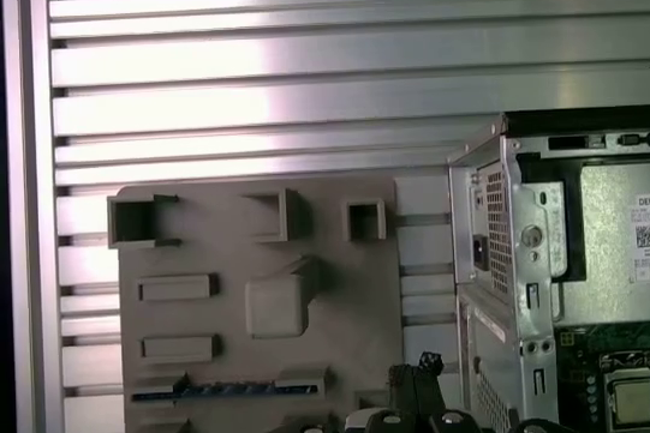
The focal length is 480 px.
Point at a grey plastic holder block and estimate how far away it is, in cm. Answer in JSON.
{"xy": [166, 288], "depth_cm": 36.0}
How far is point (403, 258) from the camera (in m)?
0.380
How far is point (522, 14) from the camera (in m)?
0.390
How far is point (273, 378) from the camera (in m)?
0.368
